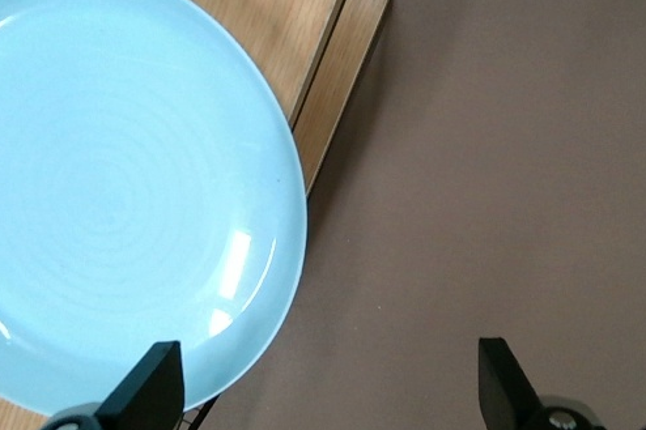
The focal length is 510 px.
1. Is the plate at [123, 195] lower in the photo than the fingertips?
No.
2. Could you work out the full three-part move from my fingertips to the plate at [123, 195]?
Left 9 cm / up 4 cm / forward 5 cm.
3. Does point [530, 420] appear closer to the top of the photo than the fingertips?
No.
